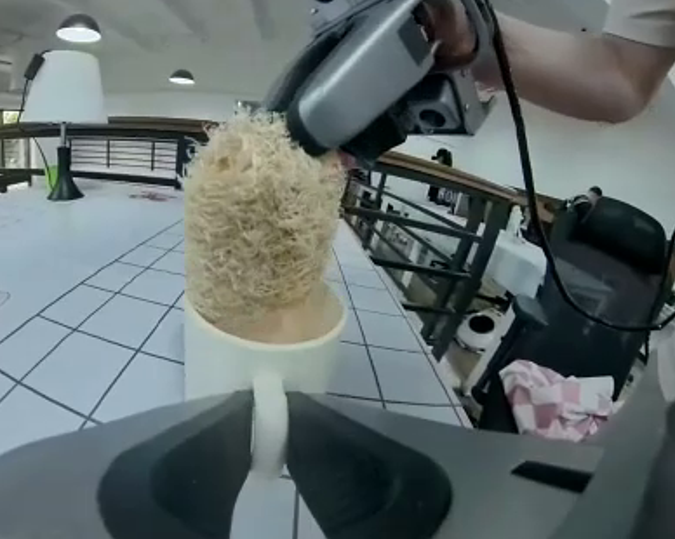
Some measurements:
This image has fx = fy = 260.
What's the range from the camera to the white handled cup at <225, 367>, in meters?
Roughly 0.107 meters from the viewpoint.

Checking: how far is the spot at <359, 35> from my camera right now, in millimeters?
Maybe 89 millimeters.

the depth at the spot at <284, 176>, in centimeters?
Around 8.5 centimeters.

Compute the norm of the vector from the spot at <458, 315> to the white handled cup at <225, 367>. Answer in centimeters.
About 134.3 centimeters.

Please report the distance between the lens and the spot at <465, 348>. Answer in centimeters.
I'd say 158.3 centimeters.

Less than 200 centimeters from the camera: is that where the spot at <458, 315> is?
yep

